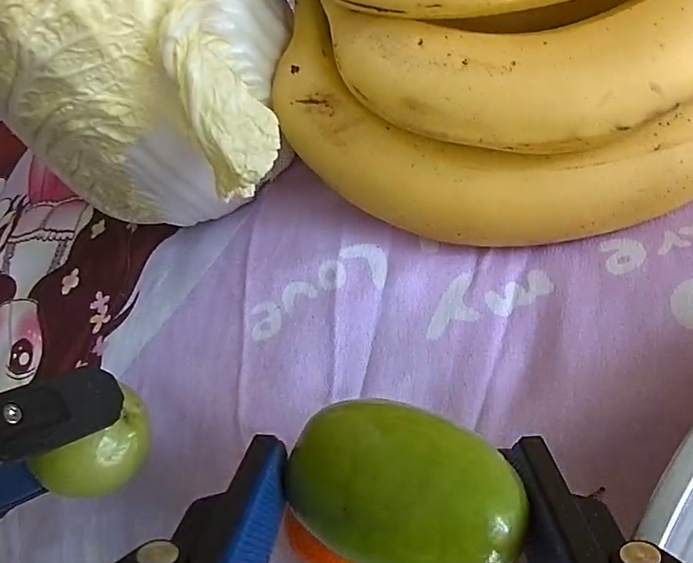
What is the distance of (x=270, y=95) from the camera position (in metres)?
0.192

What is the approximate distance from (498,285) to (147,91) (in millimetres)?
130

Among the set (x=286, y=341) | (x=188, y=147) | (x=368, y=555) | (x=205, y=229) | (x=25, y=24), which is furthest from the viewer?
(x=205, y=229)

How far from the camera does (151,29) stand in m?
0.137

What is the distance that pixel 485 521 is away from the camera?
0.297 feet

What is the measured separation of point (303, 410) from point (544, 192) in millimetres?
110

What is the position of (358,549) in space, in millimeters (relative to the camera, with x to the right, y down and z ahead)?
(2, 51, 99)

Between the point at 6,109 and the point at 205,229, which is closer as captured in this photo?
the point at 6,109

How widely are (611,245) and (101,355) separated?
21.7 centimetres

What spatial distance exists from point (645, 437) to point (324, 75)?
0.156 meters

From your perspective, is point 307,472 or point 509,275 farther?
point 509,275

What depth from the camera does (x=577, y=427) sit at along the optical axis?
15.5cm

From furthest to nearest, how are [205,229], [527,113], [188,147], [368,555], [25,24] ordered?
1. [205,229]
2. [188,147]
3. [527,113]
4. [25,24]
5. [368,555]

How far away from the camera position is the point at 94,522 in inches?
7.95

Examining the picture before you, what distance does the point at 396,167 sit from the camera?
0.601 ft

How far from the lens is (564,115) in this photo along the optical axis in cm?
14.7

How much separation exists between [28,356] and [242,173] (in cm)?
18.8

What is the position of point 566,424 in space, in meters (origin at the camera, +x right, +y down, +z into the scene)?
(0.066, 0.043, 0.156)

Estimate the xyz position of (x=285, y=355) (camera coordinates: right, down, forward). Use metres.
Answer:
(-0.022, 0.027, 0.201)

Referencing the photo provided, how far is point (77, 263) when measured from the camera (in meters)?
0.271

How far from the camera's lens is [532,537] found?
0.306 feet

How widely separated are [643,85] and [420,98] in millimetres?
67

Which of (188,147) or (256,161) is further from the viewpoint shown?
(188,147)
